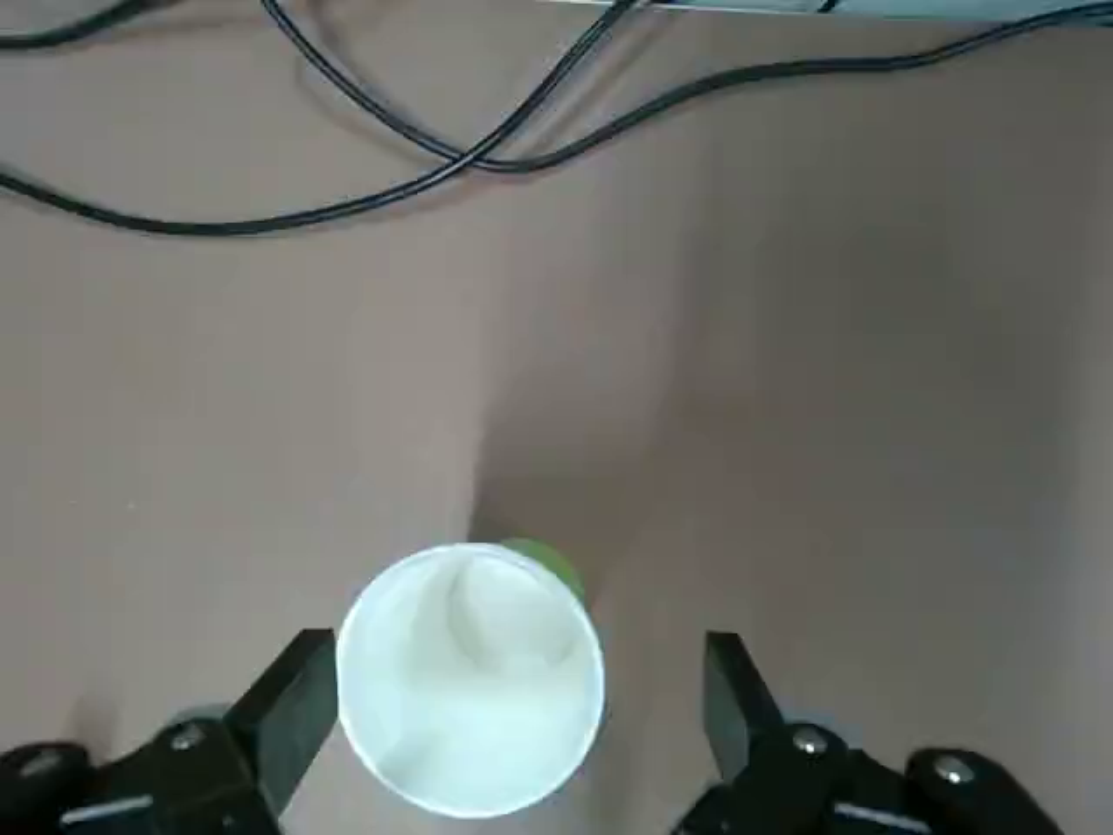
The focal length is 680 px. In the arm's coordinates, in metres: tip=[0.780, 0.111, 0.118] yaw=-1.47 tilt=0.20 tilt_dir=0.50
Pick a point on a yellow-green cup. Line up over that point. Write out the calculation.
Yellow-green cup: at (468, 677)
Going straight down, the gripper lands at: (564, 573)
Gap right in the picture ≈ -0.034 m
Gap up in the picture ≈ -0.036 m
Picture right, in the arm's axes = (cos(yaw), sin(yaw)) = (cos(-1.47), sin(-1.47)) = (0.101, -0.995)
Picture up, in the arm's axes = (-sin(yaw), cos(yaw)) = (0.995, 0.101)
Move = gap right × picture right + gap up × picture up = -0.034 × (0.101, -0.995) + (-0.036) × (0.995, 0.101) = (-0.039, 0.030) m
New position = tip + move = (0.780, 0.111) + (-0.039, 0.030) = (0.741, 0.141) m
Length of the move = √((-0.039)² + 0.030²) = 0.049 m
Lined up before the move (within 0.02 m)? 0.049 ≥ 0.02, so no
